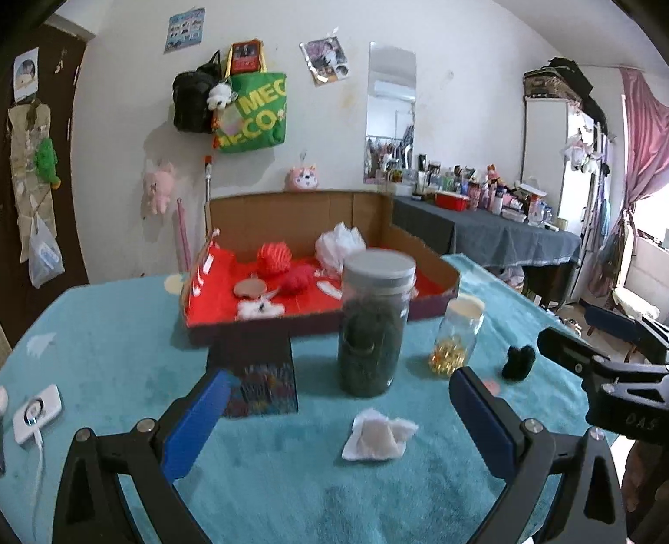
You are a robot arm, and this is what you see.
The vector from the spot at (468, 213) to the crumpled white cloth seen at (378, 435) has a length of 1195 mm.
The vector from the spot at (394, 131) to the spot at (328, 450) has a length of 1519 mm.
The vector from the spot at (241, 167) to the spot at (412, 185) has a length of 908 mm.
The vector from the spot at (406, 181) to the spot at (549, 327) has a length of 1413 mm.
The distance from the camera to the spot at (412, 185) is 1374 mm.
Measured from the camera, the crumpled white cloth seen at (378, 435) is 169 mm away.
